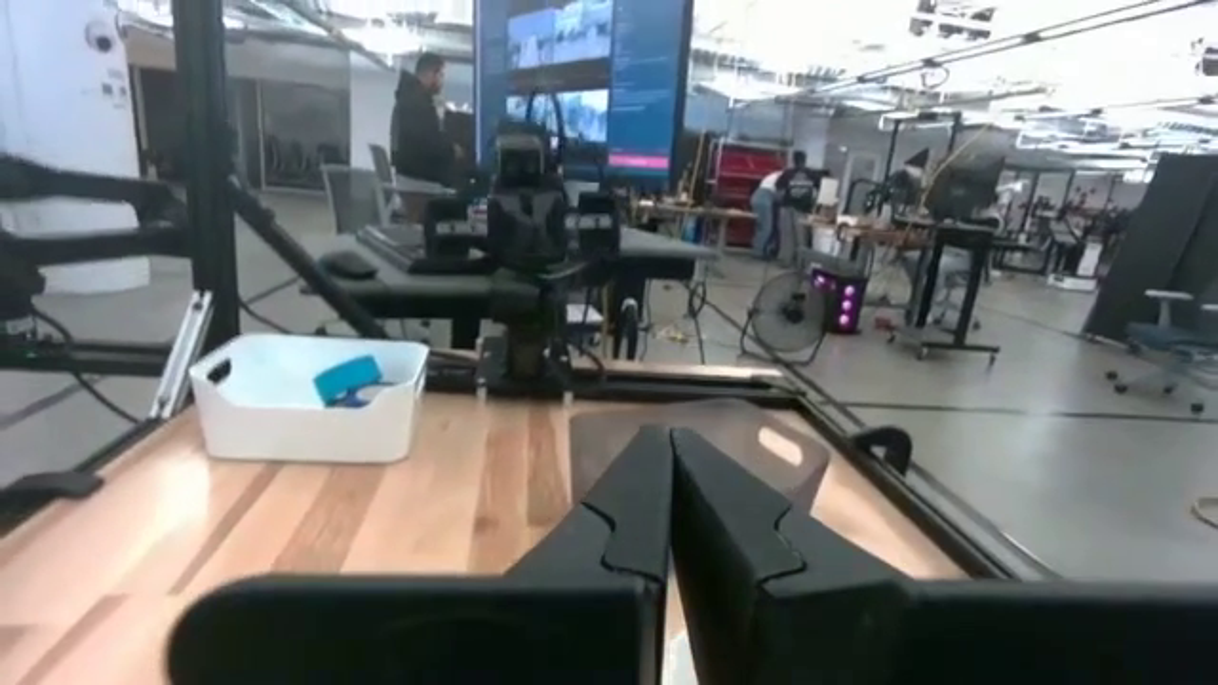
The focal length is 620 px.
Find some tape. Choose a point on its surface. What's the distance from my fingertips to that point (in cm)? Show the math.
Where the fingertips would meet: pixel (668, 451), depth ~ 10.9 cm
Tape: pixel (347, 383), depth ~ 61.3 cm
Forward = object depth - fingertip depth = 61.3 - 10.9 = 50.4 cm
Right of the fingertips ~ -26.9 cm
Down from the fingertips ~ 1.8 cm
Total distance = sqrt(forward**2 + right**2 + down**2) = sqrt(50.4**2 + (-26.9)**2 + 1.8**2) = 57.2 cm
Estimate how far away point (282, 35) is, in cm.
456.9
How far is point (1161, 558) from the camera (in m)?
2.246
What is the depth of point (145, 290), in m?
3.979
